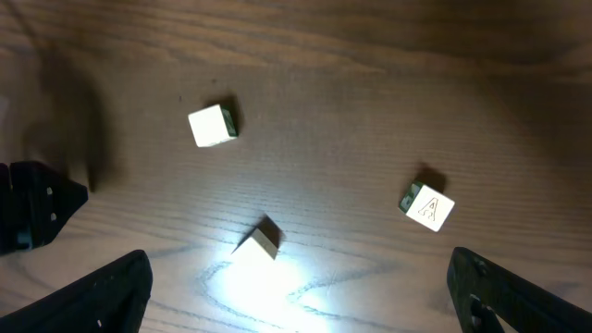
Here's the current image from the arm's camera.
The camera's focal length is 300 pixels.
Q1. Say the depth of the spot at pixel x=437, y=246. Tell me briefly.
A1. In this image, the depth of the spot at pixel x=437, y=246 is roughly 0.280 m.

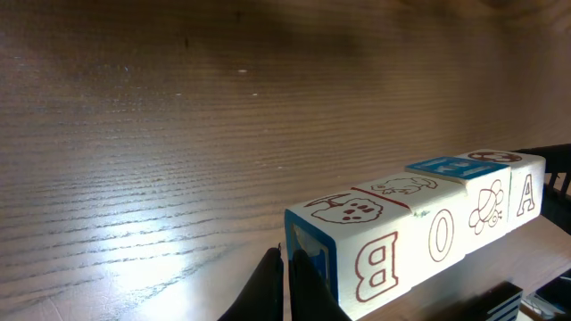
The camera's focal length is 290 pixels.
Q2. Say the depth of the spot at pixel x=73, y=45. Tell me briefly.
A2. In this image, the depth of the spot at pixel x=73, y=45 is roughly 0.149 m.

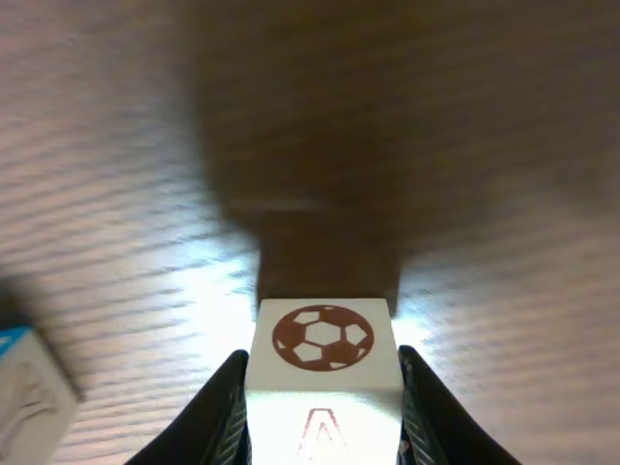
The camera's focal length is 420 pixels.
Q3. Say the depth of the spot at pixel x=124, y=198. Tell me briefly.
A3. In this image, the depth of the spot at pixel x=124, y=198 is roughly 0.095 m.

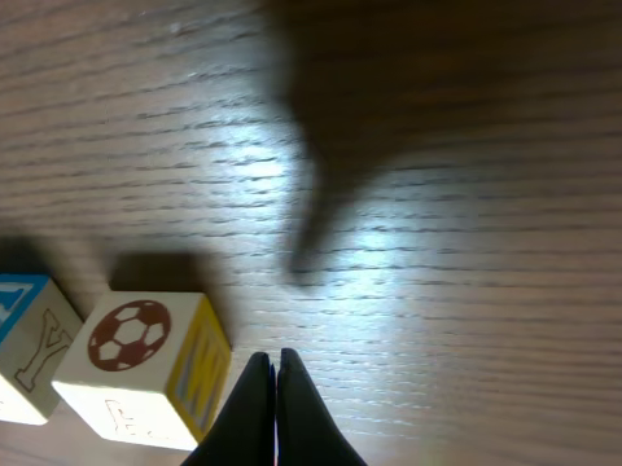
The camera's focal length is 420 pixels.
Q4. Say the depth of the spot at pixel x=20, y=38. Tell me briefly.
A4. In this image, the depth of the spot at pixel x=20, y=38 is roughly 0.070 m.

